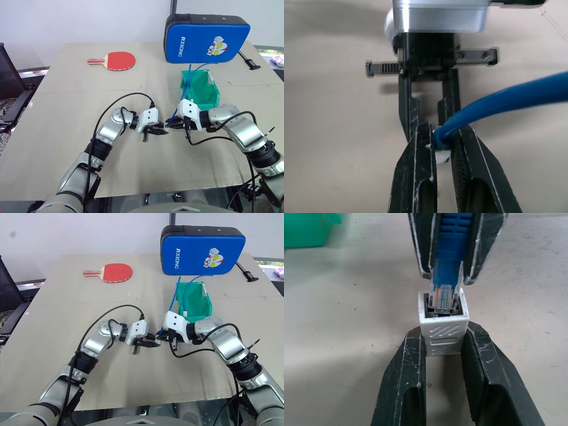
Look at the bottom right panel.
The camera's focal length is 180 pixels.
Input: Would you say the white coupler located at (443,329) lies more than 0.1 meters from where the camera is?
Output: no
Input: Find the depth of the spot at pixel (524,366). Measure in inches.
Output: Maybe 3.4 inches.
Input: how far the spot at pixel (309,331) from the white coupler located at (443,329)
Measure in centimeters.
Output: Estimated: 7.6 centimeters.
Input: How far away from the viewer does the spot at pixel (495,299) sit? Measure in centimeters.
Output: Maybe 10.9 centimeters.
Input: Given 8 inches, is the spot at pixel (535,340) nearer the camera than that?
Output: yes
